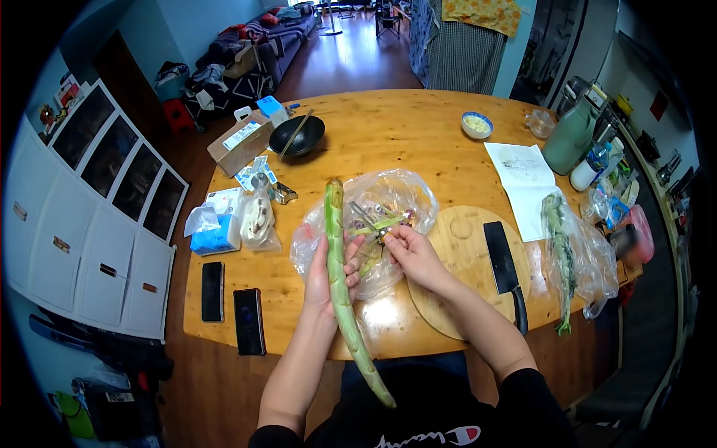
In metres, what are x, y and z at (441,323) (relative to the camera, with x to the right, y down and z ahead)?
(0.180, 0.194, 0.437)

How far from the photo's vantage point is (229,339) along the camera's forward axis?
466 mm

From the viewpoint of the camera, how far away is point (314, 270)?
34.2 cm

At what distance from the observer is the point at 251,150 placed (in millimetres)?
679

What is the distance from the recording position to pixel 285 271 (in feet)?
1.755

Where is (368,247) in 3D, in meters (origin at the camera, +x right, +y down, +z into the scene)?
(0.029, 0.036, 0.531)

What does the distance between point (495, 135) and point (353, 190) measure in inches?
22.48

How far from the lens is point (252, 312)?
48.4 centimetres

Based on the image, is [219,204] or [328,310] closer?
[328,310]

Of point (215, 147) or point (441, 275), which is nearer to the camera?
point (441, 275)

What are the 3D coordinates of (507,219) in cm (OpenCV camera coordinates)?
(41.6, -3.4, 53.5)

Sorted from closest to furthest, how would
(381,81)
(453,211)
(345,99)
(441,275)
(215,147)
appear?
(441,275) → (453,211) → (215,147) → (345,99) → (381,81)

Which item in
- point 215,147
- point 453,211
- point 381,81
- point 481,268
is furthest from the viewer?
point 381,81

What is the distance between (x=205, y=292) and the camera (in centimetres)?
51.7

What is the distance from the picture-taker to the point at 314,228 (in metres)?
0.544

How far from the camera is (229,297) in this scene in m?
0.518

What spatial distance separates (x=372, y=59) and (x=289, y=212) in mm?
2820

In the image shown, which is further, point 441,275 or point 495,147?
point 495,147

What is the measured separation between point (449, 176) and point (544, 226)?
0.329 m

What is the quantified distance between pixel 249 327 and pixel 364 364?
0.334 m

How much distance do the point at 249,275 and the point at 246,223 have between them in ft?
0.442

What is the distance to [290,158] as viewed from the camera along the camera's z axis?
67.7cm

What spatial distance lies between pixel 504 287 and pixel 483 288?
0.055 meters
